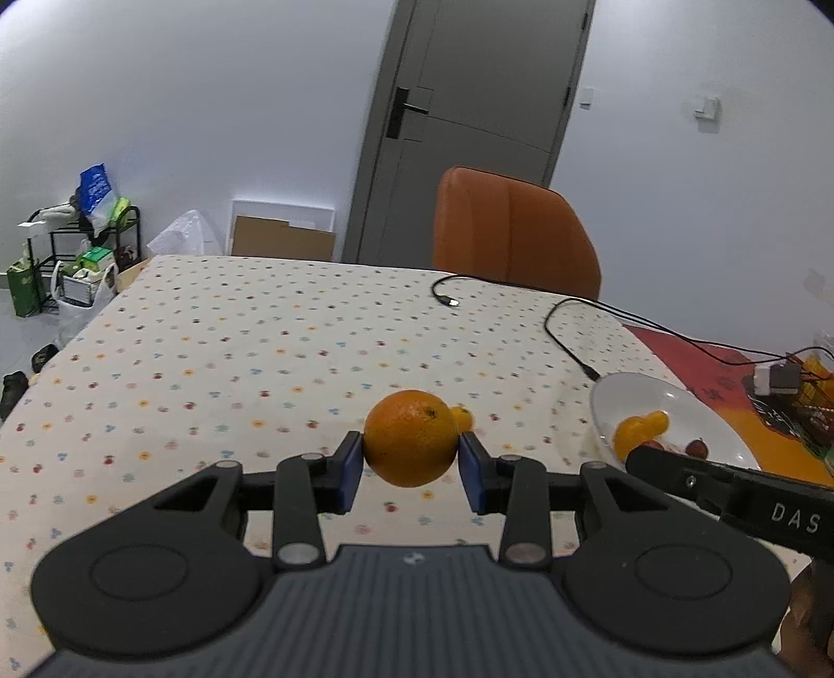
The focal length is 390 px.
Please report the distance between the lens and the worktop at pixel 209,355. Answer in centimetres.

Its depth is about 29 centimetres.

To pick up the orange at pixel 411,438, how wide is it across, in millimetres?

37 millimetres, roughly.

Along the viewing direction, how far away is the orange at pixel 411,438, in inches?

The orange at pixel 411,438 sits about 5 inches away.

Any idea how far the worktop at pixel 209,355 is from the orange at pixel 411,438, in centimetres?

approx 22 centimetres

